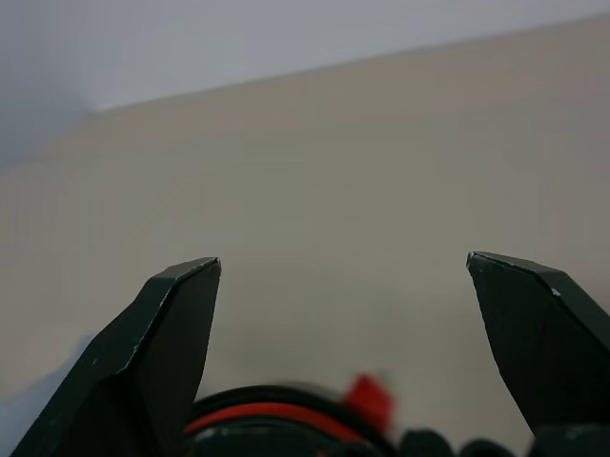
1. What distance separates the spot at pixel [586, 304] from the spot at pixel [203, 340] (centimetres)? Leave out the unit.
7.9
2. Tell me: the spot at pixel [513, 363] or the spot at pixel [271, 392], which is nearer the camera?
spot at pixel [513, 363]
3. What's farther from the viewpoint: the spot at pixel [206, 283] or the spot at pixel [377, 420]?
spot at pixel [377, 420]
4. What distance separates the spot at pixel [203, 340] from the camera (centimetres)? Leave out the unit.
8.8
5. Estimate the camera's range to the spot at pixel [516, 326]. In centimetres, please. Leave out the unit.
8.0
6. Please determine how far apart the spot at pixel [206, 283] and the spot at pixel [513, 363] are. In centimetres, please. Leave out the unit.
7.2
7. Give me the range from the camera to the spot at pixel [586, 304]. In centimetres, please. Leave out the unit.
6.8
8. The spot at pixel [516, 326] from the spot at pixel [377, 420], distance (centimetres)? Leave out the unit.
10.8
